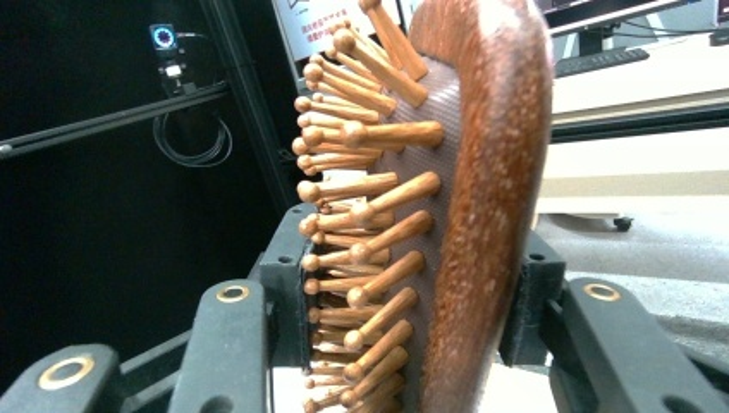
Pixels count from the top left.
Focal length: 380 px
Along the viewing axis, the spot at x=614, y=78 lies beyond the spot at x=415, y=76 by 0.971 m.
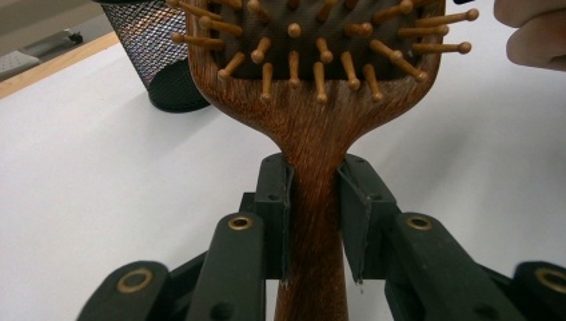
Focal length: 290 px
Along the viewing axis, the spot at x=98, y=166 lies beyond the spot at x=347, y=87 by 0.149 m.
